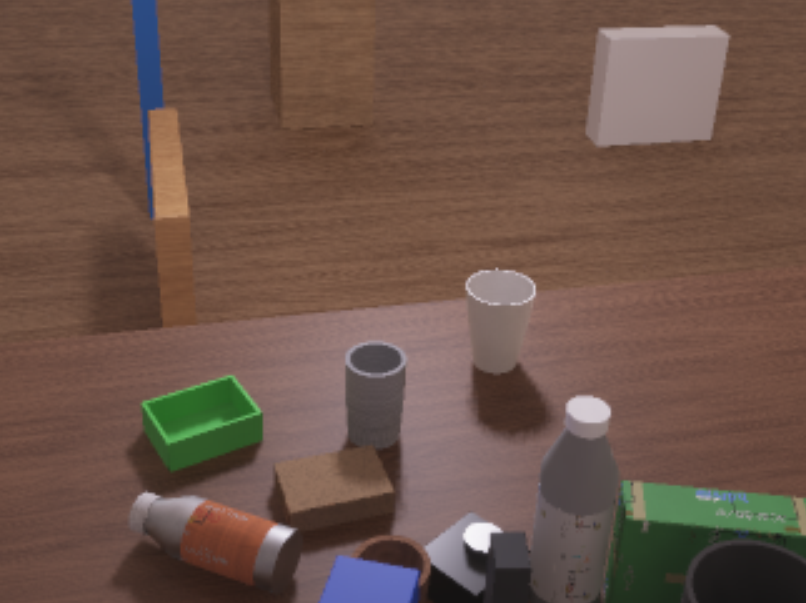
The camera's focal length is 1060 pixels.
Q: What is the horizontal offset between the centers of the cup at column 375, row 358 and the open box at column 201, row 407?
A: 15.0 centimeters.
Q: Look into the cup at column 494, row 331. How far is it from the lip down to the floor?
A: 8.0 centimeters.
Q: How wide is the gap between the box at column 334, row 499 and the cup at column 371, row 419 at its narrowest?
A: 1.8 centimeters.
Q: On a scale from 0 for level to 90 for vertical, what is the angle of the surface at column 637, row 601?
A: 90°.
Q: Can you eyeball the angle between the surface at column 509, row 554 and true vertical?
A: 89°.
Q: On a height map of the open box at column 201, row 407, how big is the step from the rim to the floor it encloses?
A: 2.7 centimeters.
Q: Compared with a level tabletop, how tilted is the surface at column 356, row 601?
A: 0°.
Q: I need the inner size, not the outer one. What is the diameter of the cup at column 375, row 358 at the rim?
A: 4.5 centimeters.
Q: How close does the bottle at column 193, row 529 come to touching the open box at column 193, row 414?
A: 5.8 centimeters.
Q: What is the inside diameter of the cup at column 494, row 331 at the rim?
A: 6.5 centimeters.
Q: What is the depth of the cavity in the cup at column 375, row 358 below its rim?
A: 7.8 centimeters.
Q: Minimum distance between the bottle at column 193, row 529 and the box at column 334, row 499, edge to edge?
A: 2.3 centimeters.
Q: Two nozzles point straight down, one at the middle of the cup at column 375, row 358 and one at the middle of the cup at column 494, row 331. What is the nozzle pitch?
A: 16.6 centimeters.
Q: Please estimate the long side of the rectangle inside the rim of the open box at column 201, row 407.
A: 7.9 centimeters.
